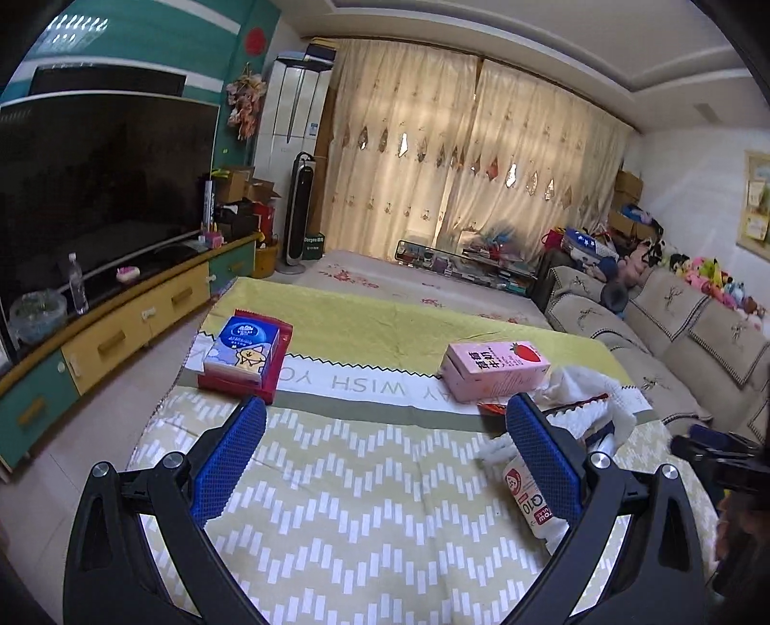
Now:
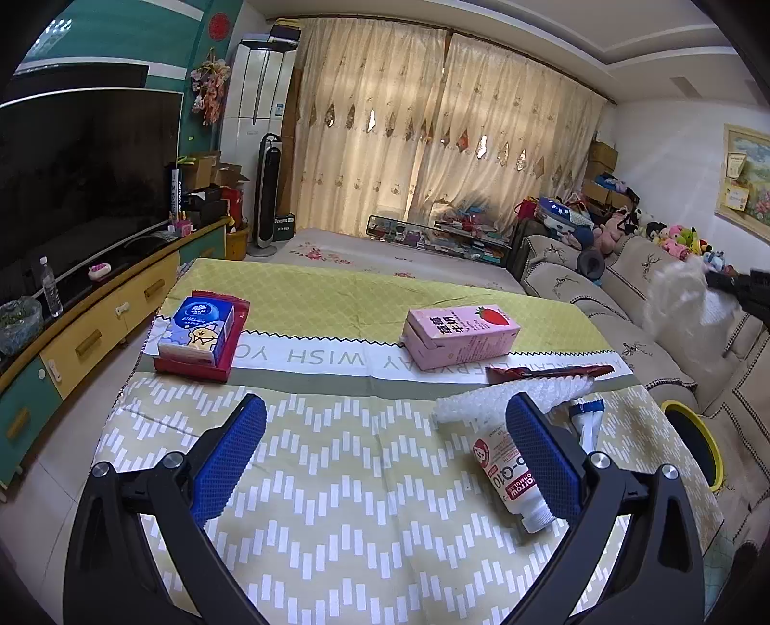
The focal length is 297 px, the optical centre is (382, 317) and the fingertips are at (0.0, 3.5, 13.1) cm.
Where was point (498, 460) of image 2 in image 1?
[529, 488]
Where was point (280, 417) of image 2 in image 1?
[325, 441]
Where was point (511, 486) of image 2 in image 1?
[539, 512]
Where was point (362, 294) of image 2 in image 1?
[401, 325]
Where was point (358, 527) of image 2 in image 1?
[398, 547]
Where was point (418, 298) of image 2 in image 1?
[454, 331]
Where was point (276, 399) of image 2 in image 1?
[321, 423]
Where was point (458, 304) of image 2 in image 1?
[492, 338]
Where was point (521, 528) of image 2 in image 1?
[545, 551]
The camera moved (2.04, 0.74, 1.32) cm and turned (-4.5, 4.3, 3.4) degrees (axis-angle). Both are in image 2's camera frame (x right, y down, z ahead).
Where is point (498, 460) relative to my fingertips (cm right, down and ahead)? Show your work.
Match in image 1: (529, 488)
Lens distortion: too large to triangulate
Depth ≈ 16.3 cm
Right of the camera ≈ 7.4 cm
Down from the camera ≈ 9.2 cm
From the fingertips = (right, down, depth) - fingertips = (7.4, 9.2, 16.3) - (0.0, 3.5, 13.1) = (7.4, 5.7, 3.2) cm
Between the fingers? no
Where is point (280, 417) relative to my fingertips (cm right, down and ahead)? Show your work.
Match in image 1: (325, 441)
Lens distortion: too large to triangulate
Depth ≈ 19.6 cm
Right of the camera ≈ -7.4 cm
Down from the camera ≈ 7.2 cm
From the fingertips = (right, down, depth) - fingertips = (-7.4, 7.2, 19.6) - (0.0, 3.5, 13.1) = (-7.4, 3.7, 6.5) cm
Between the fingers? no
